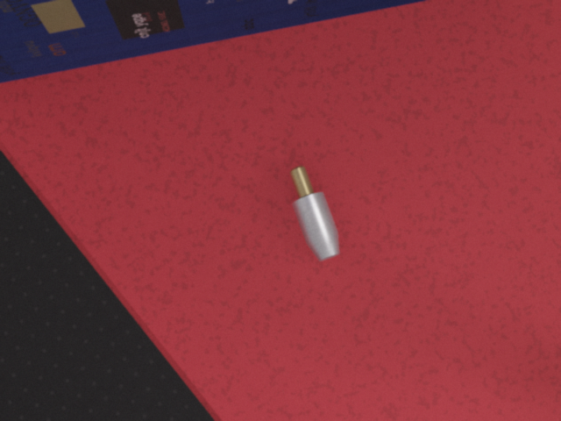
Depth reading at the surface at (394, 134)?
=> Estimated at 36.2 centimeters.
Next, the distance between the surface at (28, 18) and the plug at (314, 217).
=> It comes to 10.9 centimeters.
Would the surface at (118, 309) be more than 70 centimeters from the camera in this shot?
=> yes
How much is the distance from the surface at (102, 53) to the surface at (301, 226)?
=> The distance is about 8.8 centimeters.
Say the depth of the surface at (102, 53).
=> About 35.5 centimeters from the camera.
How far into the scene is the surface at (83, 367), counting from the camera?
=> Somewhere near 101.7 centimeters.
